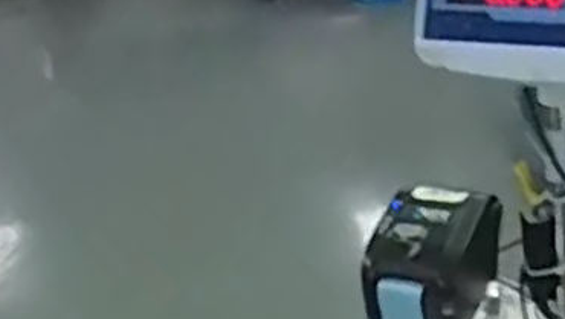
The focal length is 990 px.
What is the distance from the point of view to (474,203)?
1.408 metres

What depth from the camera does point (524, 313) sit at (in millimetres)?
1367

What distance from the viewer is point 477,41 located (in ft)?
3.579

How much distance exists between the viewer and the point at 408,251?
137.0 centimetres

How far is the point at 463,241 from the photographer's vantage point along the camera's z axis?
4.433 feet

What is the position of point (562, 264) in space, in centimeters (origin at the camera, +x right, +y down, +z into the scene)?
(36.7, 13.8, 129.5)

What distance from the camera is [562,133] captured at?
122.6 centimetres

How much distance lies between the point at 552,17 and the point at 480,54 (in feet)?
0.286

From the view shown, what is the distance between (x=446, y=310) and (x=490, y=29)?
42.7 centimetres

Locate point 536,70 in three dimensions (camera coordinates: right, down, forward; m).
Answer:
(0.284, -0.099, 1.097)

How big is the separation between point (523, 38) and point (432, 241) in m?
0.370

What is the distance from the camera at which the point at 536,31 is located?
107.6 cm

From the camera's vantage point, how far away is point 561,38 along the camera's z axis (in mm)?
1071

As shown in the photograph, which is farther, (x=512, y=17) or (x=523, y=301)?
(x=523, y=301)

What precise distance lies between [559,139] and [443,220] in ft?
0.765

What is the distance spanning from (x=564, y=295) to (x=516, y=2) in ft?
1.468

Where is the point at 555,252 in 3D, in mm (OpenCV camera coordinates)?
(358, 122, 1299)

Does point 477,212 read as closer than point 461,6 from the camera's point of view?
No

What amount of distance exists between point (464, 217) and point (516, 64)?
330mm

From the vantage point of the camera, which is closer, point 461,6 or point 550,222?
point 461,6

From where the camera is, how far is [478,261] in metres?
1.432
